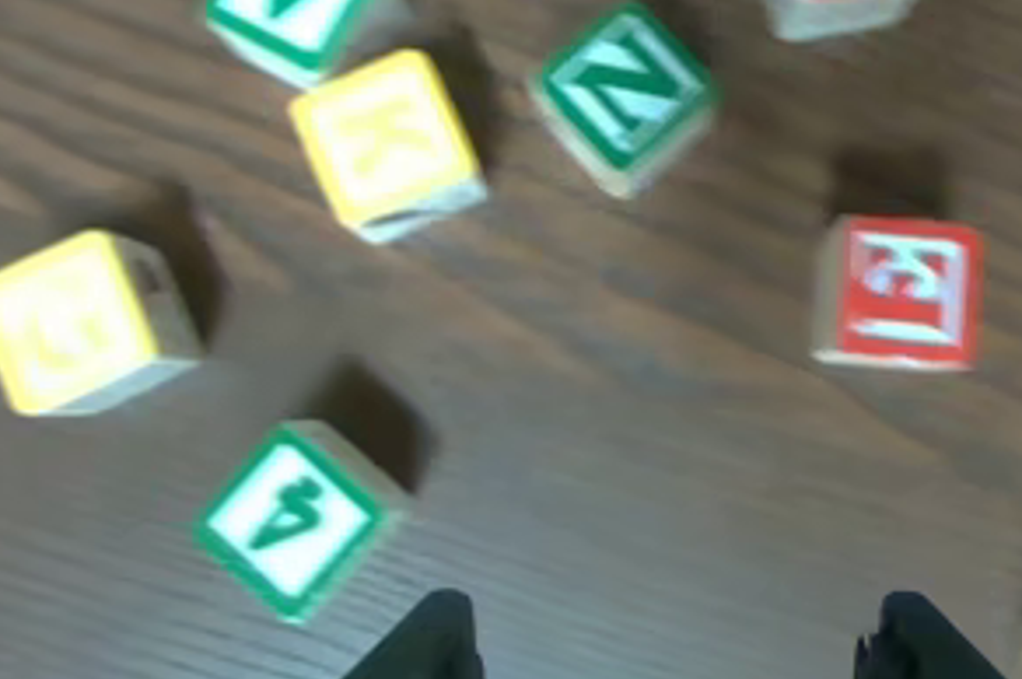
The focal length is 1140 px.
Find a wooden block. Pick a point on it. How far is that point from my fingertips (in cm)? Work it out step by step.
Where the fingertips would meet: at (651, 659), depth ~ 9.5 cm
Wooden block: at (621, 92), depth ~ 24.4 cm
Ahead = object depth - fingertip depth = 24.4 - 9.5 = 14.9 cm
Right of the fingertips ~ -0.8 cm
Down from the fingertips ~ -6.9 cm
Straight-line distance = sqrt(ahead**2 + right**2 + down**2) = sqrt(14.9**2 + (-0.8)**2 + (-6.9)**2) = 16.4 cm
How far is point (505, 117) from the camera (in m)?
0.27
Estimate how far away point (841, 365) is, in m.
0.27
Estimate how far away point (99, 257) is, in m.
0.23
